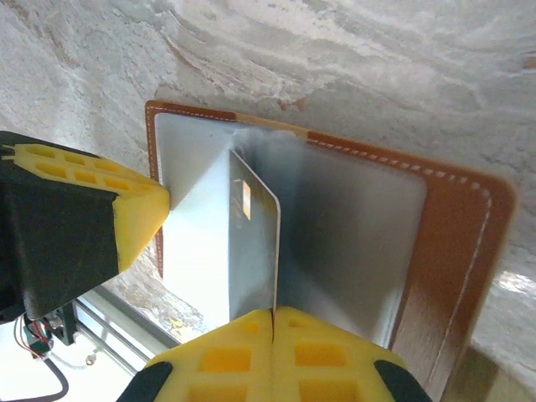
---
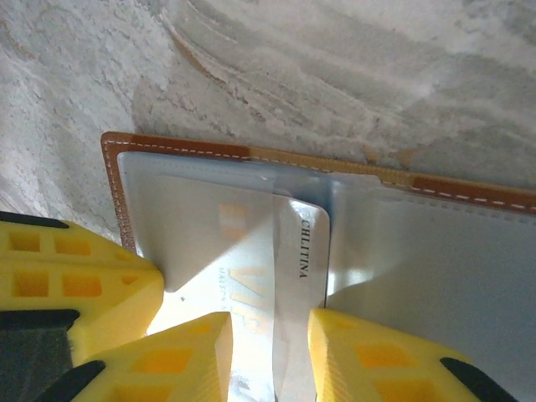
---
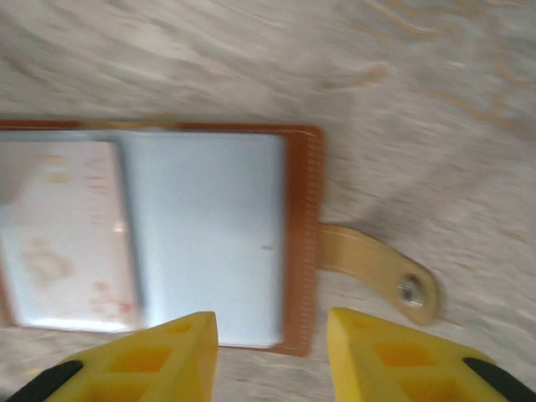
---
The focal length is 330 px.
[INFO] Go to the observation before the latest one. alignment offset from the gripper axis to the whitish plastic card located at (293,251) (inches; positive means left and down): (0, -1)
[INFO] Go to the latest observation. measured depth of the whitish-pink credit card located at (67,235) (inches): 6
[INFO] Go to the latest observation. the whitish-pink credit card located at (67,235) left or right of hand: left
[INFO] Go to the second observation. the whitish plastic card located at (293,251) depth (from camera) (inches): 3
